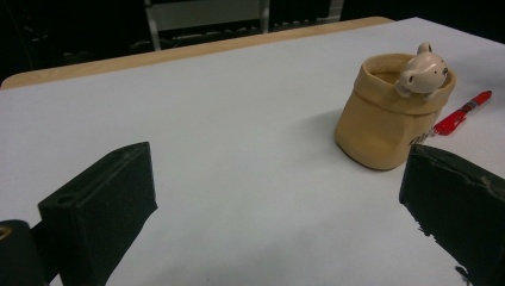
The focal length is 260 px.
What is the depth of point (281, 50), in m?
0.432
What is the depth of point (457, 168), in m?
0.069
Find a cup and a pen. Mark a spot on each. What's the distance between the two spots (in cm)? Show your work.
Cup: at (386, 112), depth: about 19.8 cm
Pen: at (462, 112), depth: about 28.9 cm
Gap in the image plane: about 13.4 cm
Depth gap = 28.9 - 19.8 = 9.1 cm
Straight-line distance = sqrt(gap in the image plane^2 + depth gap^2) = sqrt(13.4^2 + 9.1^2) = 16.2 cm
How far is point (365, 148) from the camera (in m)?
0.220
